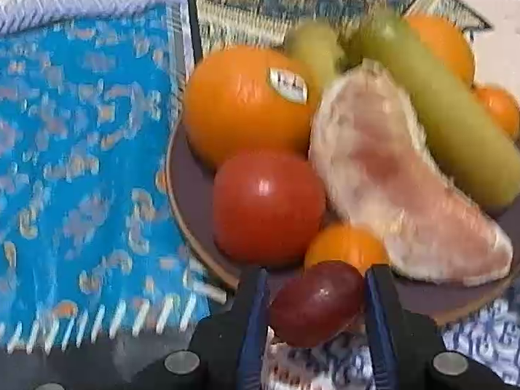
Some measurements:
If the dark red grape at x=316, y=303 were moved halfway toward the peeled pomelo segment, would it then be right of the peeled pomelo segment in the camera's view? no
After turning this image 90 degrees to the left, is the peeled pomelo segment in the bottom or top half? top
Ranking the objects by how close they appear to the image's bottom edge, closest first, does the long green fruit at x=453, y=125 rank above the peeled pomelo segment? no
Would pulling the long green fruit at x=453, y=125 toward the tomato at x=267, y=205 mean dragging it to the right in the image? no
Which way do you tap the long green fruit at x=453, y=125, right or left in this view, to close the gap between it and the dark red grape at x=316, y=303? left
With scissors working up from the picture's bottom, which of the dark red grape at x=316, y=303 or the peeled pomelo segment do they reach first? the dark red grape
